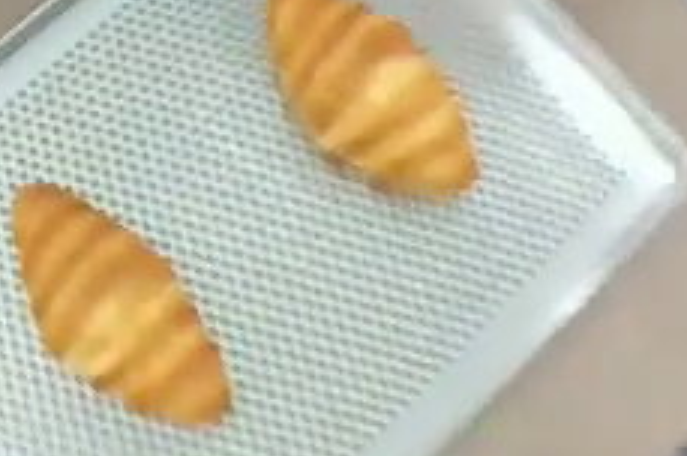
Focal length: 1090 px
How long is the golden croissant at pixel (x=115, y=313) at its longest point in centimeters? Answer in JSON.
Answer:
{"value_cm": 14.2}
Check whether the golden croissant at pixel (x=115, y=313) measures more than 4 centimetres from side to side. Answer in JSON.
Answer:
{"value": true}
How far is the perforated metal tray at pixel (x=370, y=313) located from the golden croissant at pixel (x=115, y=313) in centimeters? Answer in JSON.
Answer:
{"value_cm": 13.4}
